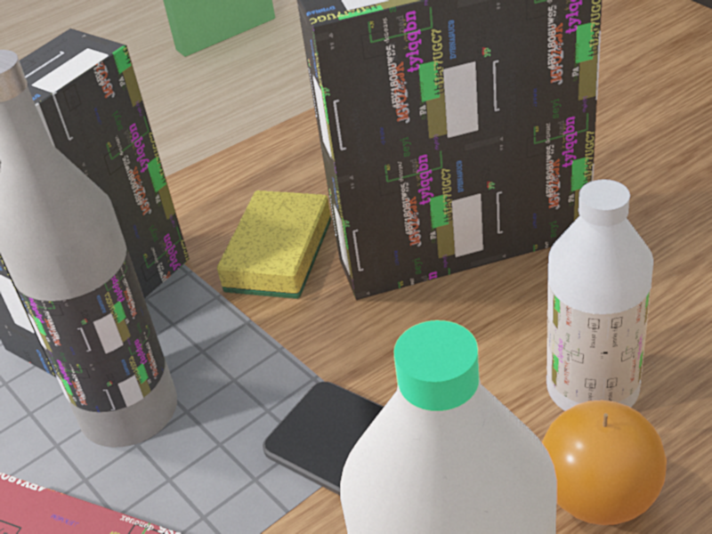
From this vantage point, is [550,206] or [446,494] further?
[550,206]

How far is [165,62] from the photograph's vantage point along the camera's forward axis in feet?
8.60

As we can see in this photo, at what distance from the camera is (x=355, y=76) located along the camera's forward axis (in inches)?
27.97

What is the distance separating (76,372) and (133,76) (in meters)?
0.23

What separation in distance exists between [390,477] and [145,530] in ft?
1.03

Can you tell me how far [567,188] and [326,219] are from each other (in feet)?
0.70

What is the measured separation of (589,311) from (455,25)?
21.7 cm

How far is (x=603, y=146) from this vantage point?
964 millimetres

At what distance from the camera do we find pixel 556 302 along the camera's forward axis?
67.7 cm

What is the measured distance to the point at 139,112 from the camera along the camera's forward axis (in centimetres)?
79.8

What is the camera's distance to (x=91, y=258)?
25.49 inches

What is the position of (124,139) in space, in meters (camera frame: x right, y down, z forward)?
(-0.179, -0.099, 0.794)

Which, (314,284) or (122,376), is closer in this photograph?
(122,376)

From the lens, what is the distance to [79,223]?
0.64 metres

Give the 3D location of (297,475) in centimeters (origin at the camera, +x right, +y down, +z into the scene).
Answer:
(-4.1, 14.6, 71.8)

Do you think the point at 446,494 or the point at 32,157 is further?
the point at 32,157

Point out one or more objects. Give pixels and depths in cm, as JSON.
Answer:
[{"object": "sponge", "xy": [275, 245], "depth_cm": 86.5}, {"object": "bottle", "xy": [598, 303], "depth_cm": 65.2}]

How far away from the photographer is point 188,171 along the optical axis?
101.0 cm
